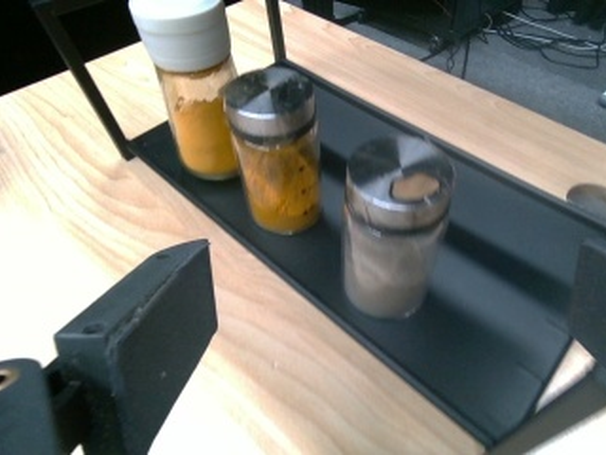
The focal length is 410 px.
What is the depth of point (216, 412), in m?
0.250
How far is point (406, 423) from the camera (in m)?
0.245
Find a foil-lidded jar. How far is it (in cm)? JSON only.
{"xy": [269, 105], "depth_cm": 24.9}
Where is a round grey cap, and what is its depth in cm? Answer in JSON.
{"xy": [400, 173], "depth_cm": 21.2}
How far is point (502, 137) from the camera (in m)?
0.424
